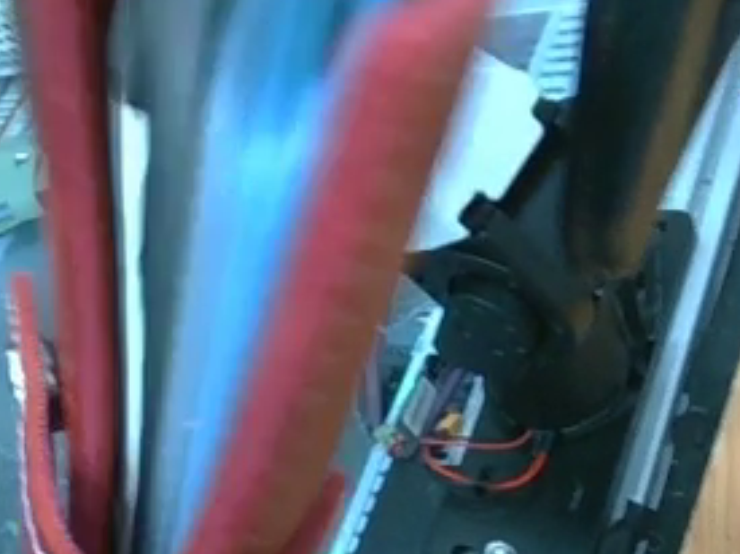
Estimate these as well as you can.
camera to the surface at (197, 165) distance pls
0.070 meters

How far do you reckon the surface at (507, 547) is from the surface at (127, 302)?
0.438 meters

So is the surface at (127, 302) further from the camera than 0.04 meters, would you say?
yes

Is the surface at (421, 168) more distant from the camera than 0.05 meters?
yes

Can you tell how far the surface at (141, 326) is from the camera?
0.072 meters

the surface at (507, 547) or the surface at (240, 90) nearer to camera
the surface at (240, 90)

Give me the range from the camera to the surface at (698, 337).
0.537 meters

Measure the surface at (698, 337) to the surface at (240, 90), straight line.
0.492 meters

